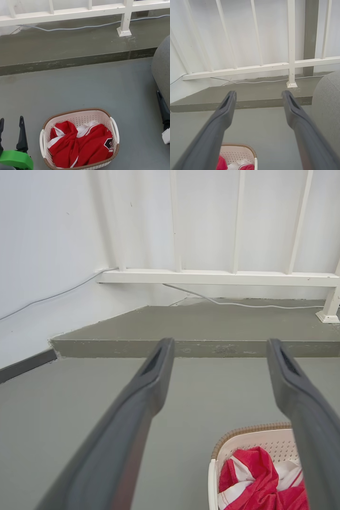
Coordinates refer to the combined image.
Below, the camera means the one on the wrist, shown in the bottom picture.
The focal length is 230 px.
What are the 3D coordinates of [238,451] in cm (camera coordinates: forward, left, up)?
(44.1, -13.2, -21.8)

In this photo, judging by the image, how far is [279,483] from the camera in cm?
43.6

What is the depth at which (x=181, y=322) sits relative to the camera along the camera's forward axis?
0.88 metres

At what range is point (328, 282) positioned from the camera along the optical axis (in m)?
0.72

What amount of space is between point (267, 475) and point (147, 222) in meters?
0.85

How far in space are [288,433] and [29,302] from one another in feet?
2.54

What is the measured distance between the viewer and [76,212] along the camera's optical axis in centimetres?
69.1

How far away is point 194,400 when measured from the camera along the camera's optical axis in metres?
0.67

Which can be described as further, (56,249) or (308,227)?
(308,227)

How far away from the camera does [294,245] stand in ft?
2.23

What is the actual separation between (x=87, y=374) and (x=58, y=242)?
0.41 metres

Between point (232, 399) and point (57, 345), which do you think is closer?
point (232, 399)

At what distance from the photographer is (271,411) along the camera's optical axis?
1.976 ft

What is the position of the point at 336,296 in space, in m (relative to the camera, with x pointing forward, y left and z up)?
(0.753, -0.613, 0.162)

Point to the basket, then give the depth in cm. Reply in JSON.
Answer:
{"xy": [255, 441], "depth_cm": 44.0}

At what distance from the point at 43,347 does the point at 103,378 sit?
235mm

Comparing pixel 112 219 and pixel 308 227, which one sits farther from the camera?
pixel 308 227

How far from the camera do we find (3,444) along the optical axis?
0.62 metres
